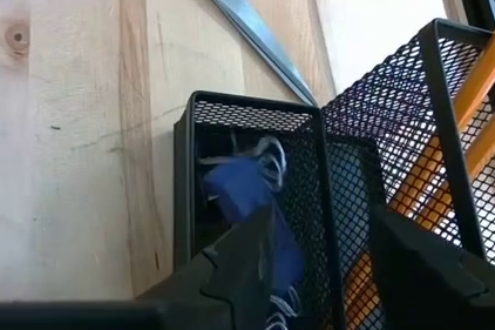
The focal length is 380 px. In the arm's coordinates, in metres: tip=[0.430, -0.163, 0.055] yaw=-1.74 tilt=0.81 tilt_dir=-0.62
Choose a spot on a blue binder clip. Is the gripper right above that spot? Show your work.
Blue binder clip: pixel (238, 189)
Where the gripper would land: (254, 247)
Offset right in the picture ~ -0.018 m
Offset up in the picture ~ 0.015 m
Picture right, in the arm's axes = (cos(yaw), sin(yaw)) = (cos(-1.74), sin(-1.74)) = (-0.168, -0.986)
Picture up, in the arm's axes = (-sin(yaw), cos(yaw)) = (0.986, -0.168)
Move = offset right * picture right + offset up * picture up = -0.018 * (-0.168, -0.986) + 0.015 * (0.986, -0.168) = (0.018, 0.015) m
New position = tip + move = (0.430, -0.163) + (0.018, 0.015) = (0.448, -0.148) m
Distance to move = sqrt(0.018**2 + 0.015**2) = 0.023 m
Lined up (within 0.02 m)? 0.023 >= 0.02, so no
